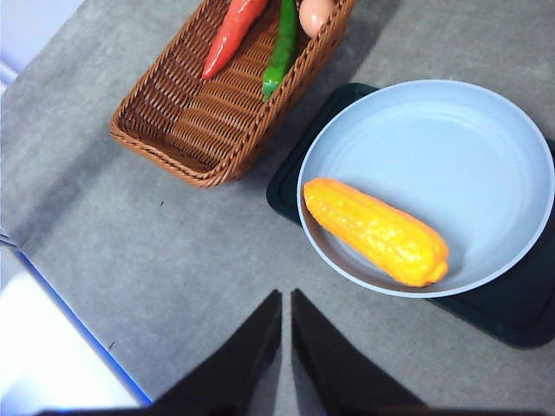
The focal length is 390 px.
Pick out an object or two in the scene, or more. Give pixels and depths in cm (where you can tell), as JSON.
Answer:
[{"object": "black tray", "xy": [295, 173]}, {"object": "green pepper", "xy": [282, 48], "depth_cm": 42.8}, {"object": "corn", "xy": [375, 229], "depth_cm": 29.4}, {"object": "light-blue plate", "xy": [460, 139], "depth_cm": 34.5}, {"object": "wicker basket", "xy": [209, 113], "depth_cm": 46.7}, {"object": "carrot", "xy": [232, 35], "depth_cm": 47.4}]

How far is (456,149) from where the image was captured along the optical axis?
1.123 ft

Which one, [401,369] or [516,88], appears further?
[516,88]

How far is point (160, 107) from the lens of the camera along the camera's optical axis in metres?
0.478

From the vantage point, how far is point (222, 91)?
1.568ft

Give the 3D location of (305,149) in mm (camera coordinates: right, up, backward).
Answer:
(22, 60, -404)

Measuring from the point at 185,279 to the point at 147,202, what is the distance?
117 mm

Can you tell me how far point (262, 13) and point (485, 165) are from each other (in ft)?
1.118

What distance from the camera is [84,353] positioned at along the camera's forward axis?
0.399 m

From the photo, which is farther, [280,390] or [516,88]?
[516,88]

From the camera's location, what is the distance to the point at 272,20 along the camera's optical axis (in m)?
0.493

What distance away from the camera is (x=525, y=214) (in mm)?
291

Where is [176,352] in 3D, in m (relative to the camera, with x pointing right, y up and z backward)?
(-0.100, -0.135, -0.364)

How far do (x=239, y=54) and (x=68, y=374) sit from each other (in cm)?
40.9

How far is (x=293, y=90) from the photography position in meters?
0.378

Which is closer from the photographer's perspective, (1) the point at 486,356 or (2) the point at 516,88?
(1) the point at 486,356

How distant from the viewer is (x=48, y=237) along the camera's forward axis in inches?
19.49

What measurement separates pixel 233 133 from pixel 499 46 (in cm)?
28.1
